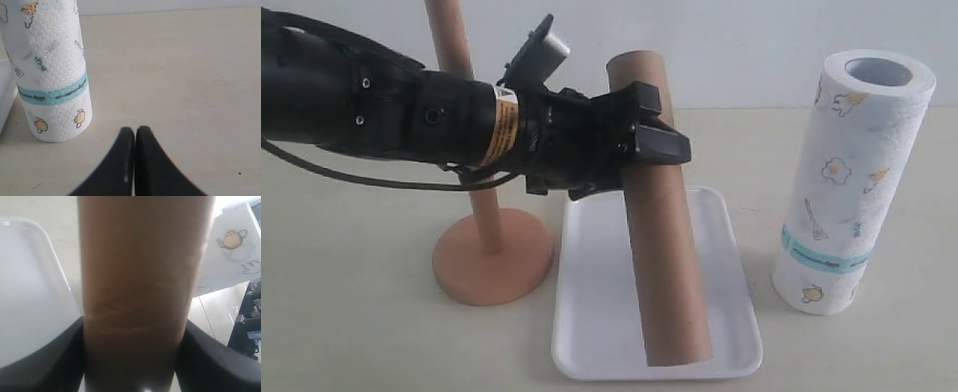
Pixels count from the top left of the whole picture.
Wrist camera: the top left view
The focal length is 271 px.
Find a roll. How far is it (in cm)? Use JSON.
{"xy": [44, 52], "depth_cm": 27.2}
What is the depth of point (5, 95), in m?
0.42
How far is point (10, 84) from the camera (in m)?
0.44
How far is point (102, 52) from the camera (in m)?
0.53
